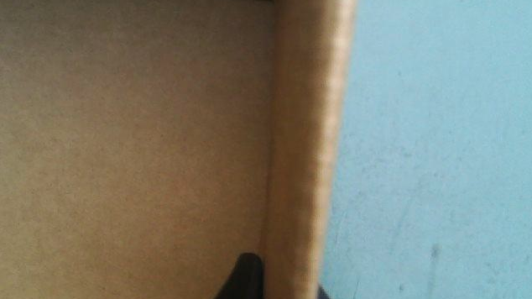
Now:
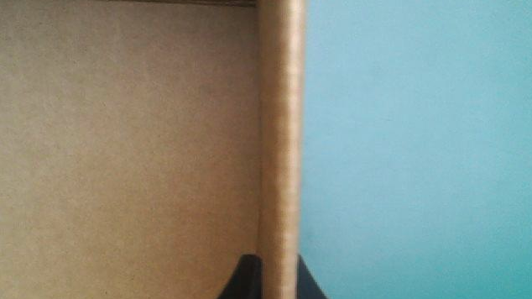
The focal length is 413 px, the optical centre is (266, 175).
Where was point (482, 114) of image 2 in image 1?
out of view
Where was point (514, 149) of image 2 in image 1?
out of view
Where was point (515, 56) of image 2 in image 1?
out of view
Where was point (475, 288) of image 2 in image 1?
out of view
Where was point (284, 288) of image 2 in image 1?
moved
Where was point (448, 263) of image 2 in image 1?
out of view
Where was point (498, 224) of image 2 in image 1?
out of view
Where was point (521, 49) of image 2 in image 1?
out of view
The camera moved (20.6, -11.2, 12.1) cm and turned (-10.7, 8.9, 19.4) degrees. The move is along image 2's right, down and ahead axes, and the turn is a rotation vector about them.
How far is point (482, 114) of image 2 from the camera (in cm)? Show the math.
In image 1: out of view, so can't triangulate
Depth ≈ 23.5 cm
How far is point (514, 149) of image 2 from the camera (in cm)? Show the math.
In image 1: out of view, so can't triangulate
Depth ≈ 23.8 cm
